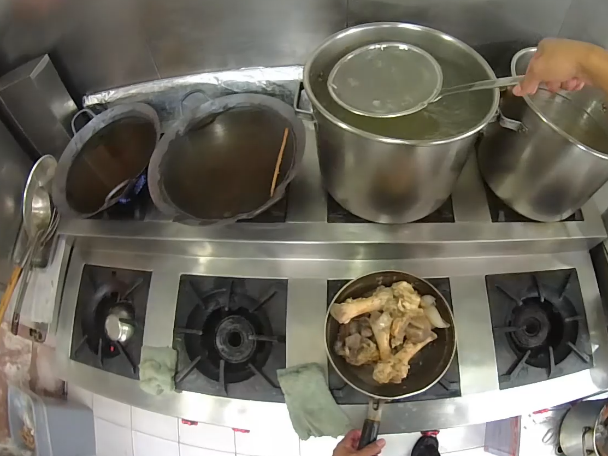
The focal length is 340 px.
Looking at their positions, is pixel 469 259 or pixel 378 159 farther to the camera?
pixel 469 259

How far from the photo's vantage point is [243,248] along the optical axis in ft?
3.048

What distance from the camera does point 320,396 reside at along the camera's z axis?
678mm

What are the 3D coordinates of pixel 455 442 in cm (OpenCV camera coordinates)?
(60.2, 98.5, 116.9)

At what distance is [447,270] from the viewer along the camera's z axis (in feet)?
2.833

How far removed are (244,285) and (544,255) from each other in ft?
2.707

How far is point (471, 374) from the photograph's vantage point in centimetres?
66.4

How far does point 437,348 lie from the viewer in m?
0.676

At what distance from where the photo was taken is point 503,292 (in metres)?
0.740

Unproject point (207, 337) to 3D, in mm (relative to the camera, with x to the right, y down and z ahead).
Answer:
(-270, 290, 850)

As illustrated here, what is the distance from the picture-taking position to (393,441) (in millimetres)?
1095

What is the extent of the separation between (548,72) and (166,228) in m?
0.878

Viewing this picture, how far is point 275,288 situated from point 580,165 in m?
0.777

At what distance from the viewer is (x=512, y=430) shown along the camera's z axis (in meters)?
0.903

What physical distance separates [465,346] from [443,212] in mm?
334

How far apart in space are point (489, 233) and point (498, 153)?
10.17 inches

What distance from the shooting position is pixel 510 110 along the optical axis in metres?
0.832

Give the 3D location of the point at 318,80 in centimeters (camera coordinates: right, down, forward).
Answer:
(1.8, -30.0, 64.6)

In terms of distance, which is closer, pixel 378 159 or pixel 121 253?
pixel 378 159

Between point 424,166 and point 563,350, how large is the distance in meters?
0.608
